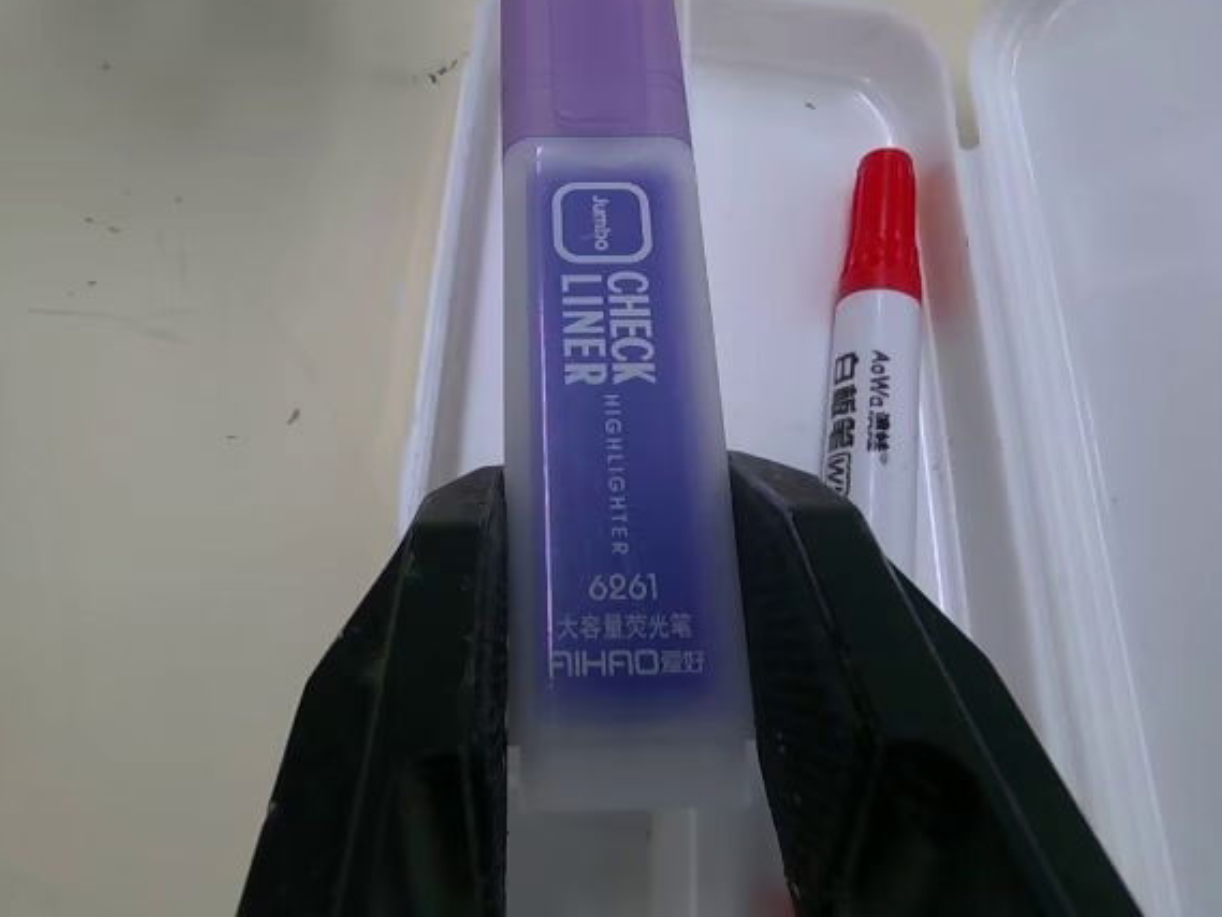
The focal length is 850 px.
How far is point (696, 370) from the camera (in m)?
0.10
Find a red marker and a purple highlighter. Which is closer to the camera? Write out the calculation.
Red marker: at (875, 353), depth ≈ 14.2 cm
Purple highlighter: at (626, 621), depth ≈ 8.3 cm
Compare the depths: 8.3 < 14.2
Closer to the camera: purple highlighter
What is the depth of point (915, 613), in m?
0.07
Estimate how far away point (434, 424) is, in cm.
13.7
